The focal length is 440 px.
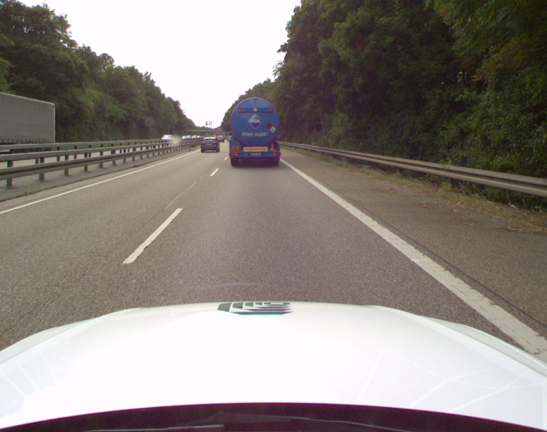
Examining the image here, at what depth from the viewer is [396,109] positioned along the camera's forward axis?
23.2 m

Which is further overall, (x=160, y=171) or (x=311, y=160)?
(x=311, y=160)

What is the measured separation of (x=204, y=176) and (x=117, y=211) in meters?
8.00

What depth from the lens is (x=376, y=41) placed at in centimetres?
1930

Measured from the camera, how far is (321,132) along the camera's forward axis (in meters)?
45.8

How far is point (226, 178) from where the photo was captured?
1603 centimetres

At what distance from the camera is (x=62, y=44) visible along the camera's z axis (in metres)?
54.3

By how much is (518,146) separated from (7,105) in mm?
26918

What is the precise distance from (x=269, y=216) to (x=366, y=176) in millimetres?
8770

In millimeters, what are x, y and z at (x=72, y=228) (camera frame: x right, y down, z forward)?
(-3410, 187, 7481)

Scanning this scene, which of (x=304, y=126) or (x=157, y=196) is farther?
(x=304, y=126)

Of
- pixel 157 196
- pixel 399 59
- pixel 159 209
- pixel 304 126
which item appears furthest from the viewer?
pixel 304 126

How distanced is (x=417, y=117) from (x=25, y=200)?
646 inches

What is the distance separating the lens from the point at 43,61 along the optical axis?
1773 inches

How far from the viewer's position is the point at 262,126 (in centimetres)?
2035

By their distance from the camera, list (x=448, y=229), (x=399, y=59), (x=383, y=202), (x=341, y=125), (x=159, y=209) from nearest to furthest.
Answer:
(x=448, y=229) < (x=159, y=209) < (x=383, y=202) < (x=399, y=59) < (x=341, y=125)

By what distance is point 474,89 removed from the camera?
1790cm

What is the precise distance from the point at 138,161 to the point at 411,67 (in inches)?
630

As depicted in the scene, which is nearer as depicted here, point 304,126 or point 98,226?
point 98,226

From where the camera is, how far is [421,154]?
2107 centimetres

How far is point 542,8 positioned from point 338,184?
22.8ft

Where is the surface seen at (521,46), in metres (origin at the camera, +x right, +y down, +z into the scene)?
(6.83, -4.63, 12.04)

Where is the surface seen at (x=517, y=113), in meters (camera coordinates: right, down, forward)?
(6.83, -2.88, 12.56)
